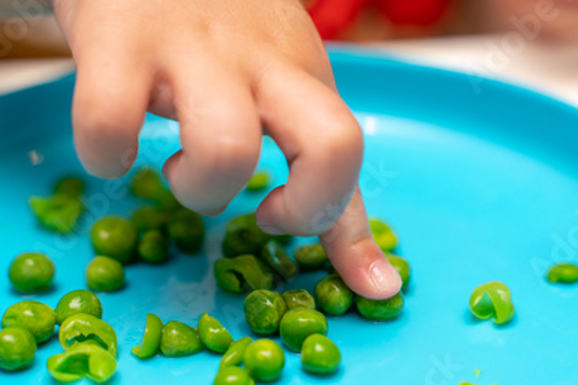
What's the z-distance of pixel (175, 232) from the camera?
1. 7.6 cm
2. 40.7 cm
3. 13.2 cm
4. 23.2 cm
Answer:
4.
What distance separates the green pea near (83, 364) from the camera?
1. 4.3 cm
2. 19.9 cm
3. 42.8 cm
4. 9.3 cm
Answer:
2.
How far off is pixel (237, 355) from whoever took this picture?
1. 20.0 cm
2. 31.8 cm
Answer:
1.
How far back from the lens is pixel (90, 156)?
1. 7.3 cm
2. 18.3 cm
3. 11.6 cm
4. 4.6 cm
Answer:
2.
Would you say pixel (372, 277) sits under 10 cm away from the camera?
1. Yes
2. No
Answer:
2.
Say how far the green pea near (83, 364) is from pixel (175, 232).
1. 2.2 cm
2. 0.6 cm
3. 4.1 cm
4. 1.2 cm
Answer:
3.
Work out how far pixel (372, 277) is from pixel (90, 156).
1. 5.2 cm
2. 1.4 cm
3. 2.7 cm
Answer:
1.
